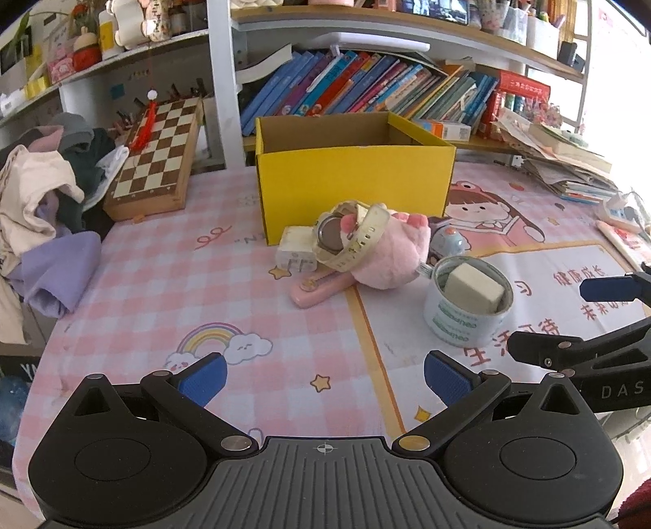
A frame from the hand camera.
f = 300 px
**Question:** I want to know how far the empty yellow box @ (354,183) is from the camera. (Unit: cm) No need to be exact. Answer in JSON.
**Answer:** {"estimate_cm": 32}

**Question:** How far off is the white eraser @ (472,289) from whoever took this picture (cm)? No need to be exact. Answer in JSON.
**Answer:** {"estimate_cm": 25}

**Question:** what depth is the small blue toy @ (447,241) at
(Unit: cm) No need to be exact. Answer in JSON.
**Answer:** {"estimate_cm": 32}

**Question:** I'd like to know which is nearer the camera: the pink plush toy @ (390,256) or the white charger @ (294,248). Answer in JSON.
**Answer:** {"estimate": "pink plush toy"}

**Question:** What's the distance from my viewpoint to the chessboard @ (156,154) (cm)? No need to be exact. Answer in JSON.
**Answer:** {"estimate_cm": 44}

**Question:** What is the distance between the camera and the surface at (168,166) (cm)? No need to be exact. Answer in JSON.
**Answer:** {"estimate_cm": 43}

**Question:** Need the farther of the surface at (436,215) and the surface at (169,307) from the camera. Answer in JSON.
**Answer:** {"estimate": "surface at (436,215)"}

